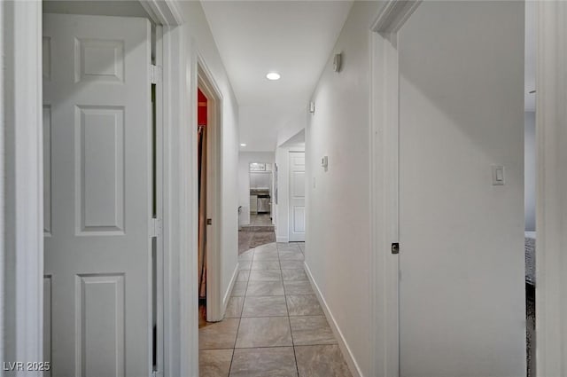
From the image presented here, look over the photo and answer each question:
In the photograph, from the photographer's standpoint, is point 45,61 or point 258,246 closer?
point 45,61

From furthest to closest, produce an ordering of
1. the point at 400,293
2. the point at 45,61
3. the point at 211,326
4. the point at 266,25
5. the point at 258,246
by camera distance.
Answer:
the point at 258,246, the point at 211,326, the point at 266,25, the point at 400,293, the point at 45,61

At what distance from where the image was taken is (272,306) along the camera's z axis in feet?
8.83

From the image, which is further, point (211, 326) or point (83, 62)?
point (211, 326)

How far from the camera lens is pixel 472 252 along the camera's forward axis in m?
1.52

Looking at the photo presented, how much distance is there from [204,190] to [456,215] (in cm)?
216

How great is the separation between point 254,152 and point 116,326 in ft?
23.4

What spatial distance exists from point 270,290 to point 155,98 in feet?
8.28

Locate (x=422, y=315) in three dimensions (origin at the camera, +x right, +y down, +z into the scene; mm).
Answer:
(821, 750, 1509)

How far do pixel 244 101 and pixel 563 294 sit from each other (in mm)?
3588

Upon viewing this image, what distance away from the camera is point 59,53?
119cm

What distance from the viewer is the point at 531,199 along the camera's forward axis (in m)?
4.20

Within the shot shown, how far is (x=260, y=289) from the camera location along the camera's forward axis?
123 inches

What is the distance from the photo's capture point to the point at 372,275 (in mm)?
1368

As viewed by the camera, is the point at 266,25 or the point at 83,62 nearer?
the point at 83,62

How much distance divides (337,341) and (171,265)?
153 cm

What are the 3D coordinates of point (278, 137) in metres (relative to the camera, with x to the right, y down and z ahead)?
(-0.11, -1.15, 5.72)

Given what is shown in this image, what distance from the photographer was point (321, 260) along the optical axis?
2.78 metres

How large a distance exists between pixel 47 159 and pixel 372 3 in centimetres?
177

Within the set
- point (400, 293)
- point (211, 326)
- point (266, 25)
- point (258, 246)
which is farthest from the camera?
point (258, 246)

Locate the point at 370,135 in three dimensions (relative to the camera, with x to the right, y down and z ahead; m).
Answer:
(0.47, -0.29, 1.38)

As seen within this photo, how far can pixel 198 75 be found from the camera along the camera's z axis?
1.86 m

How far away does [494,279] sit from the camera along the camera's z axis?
1523 millimetres
